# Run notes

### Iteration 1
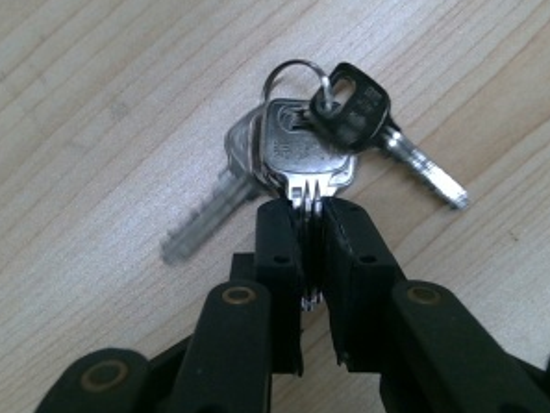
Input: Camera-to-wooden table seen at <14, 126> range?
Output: About 11.3 cm from the camera.
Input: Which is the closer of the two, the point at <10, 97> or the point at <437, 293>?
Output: The point at <437, 293>, it seems.
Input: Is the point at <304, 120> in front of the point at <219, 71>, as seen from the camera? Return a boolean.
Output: True

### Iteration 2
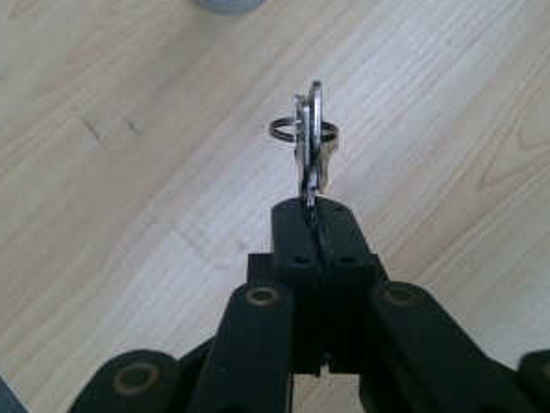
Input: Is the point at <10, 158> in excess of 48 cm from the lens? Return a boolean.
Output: False
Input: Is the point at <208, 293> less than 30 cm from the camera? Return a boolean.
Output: True

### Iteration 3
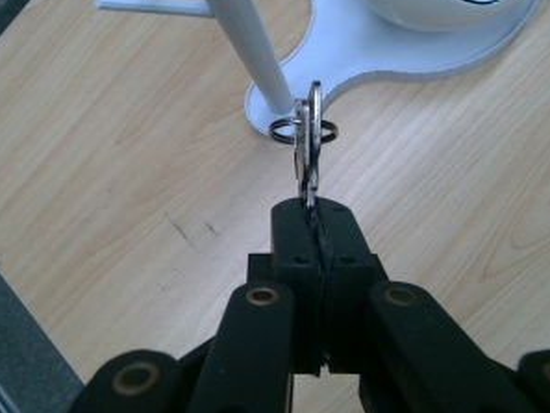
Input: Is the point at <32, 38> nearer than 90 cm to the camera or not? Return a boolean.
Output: True
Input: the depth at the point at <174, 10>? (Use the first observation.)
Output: Looks like 11.4 cm.

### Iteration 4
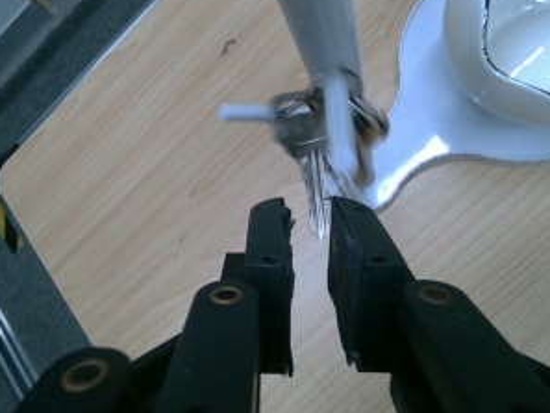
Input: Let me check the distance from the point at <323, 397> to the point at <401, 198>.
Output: approx 16.3 cm
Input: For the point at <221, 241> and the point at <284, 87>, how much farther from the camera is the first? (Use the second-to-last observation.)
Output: Around 4.5 cm deeper.
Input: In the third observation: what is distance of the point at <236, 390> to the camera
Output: The camera is 5.3 cm from the point at <236, 390>.
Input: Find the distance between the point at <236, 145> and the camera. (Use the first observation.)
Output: It's roughly 10.9 cm from the lens.
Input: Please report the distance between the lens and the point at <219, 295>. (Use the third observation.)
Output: That's 31.4 cm.
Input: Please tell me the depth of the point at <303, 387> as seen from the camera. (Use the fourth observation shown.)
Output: The camera is 30.9 cm from the point at <303, 387>.
